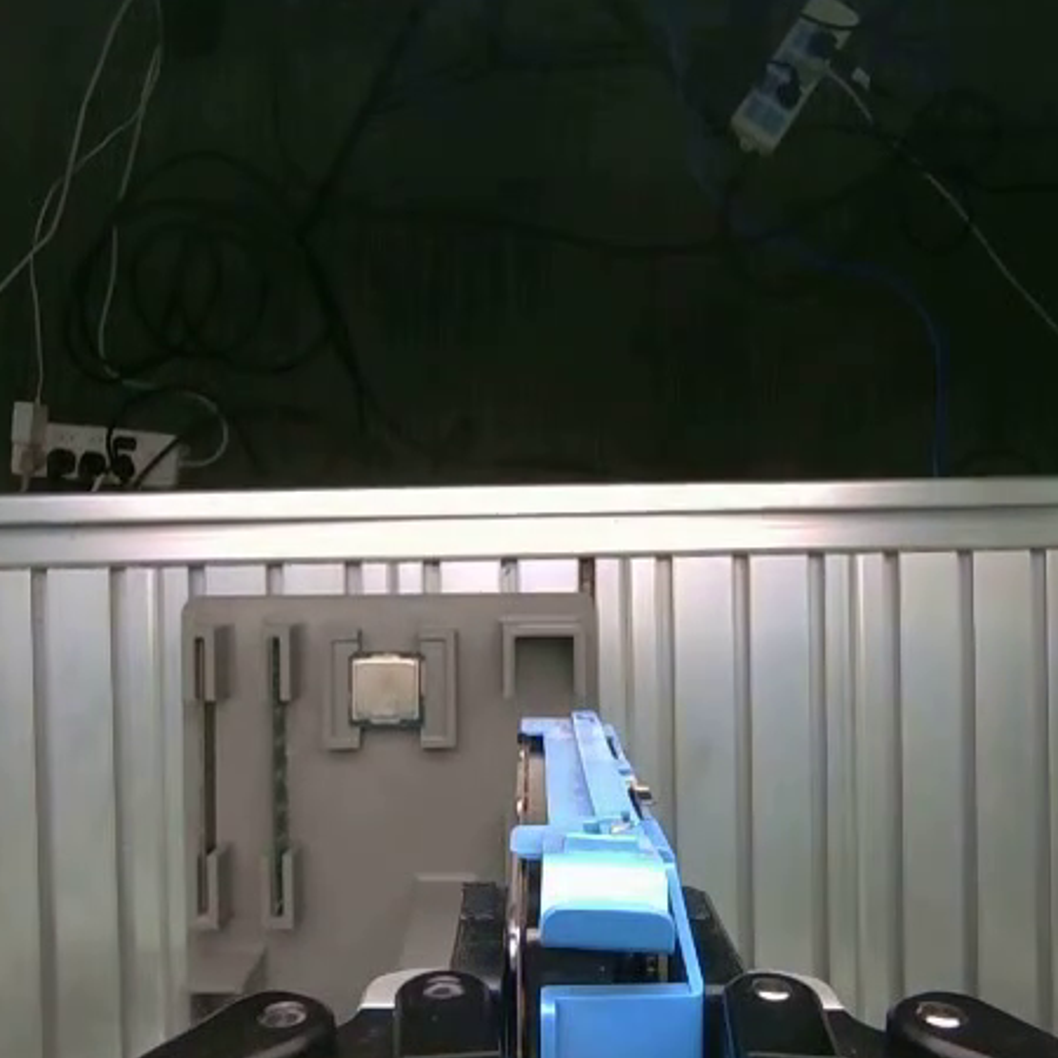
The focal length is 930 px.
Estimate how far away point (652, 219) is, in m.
1.320
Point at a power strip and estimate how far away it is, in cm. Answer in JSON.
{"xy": [52, 452], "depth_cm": 127.2}
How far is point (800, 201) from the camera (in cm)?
132.6
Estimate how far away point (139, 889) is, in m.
0.471
